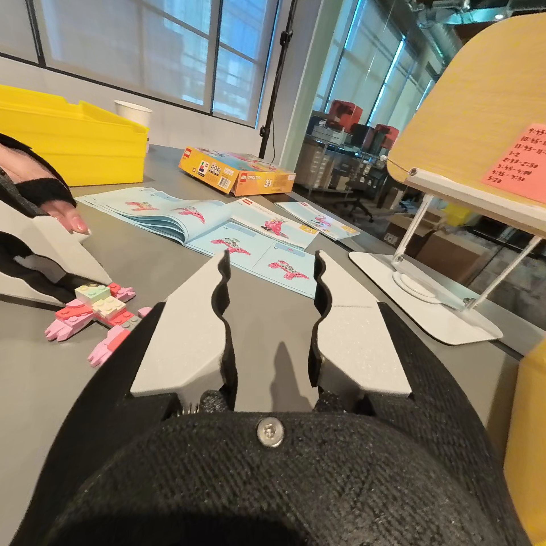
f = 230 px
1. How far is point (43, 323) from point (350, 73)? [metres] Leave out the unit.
5.355
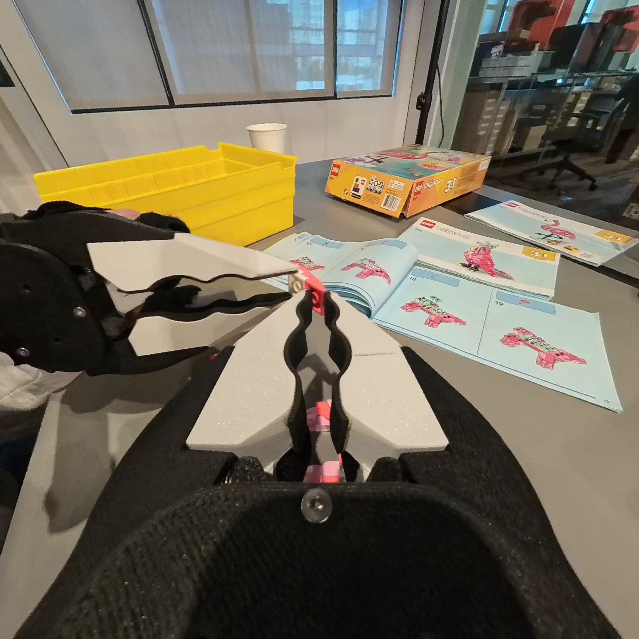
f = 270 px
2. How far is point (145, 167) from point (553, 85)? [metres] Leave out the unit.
4.670
